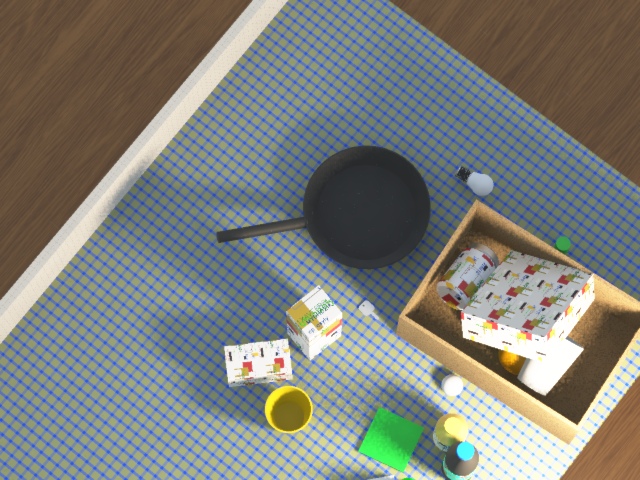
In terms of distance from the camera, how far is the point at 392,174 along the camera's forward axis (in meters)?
4.308

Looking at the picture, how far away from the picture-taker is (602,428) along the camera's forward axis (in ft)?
16.298

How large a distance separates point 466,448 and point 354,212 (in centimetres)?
56.6

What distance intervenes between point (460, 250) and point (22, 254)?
1.216m

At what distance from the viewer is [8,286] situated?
5.041 metres

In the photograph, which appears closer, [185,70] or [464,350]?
[464,350]

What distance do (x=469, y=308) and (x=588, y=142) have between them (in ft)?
3.836

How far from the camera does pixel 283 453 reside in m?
4.187

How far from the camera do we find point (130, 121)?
5.130 meters

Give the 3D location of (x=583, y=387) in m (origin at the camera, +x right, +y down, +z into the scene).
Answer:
(0.490, 0.274, 4.213)

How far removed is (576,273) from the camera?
4097 millimetres

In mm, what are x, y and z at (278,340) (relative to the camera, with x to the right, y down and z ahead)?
(-76, 185, 4162)

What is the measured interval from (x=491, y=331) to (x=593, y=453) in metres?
1.012

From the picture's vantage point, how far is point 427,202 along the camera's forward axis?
4.256 m

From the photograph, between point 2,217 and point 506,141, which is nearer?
point 506,141

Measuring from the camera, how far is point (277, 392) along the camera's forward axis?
4134mm

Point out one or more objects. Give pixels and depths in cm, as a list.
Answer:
- bulb (476, 181): 426.9 cm
